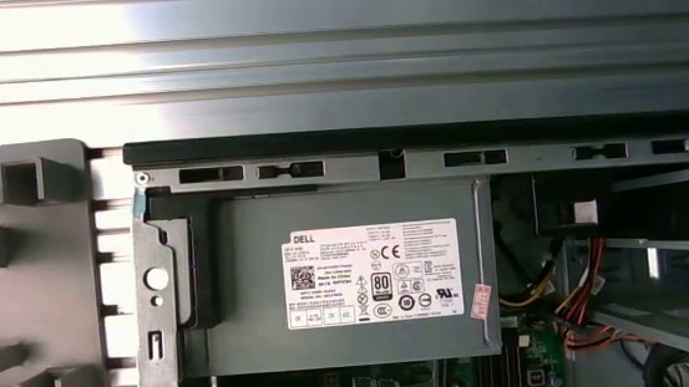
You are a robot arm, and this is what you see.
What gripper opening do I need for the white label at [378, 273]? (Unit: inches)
About 1.6 in
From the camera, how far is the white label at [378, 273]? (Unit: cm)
About 21.6 cm
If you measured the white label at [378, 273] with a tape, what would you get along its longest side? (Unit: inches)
About 3.0 in
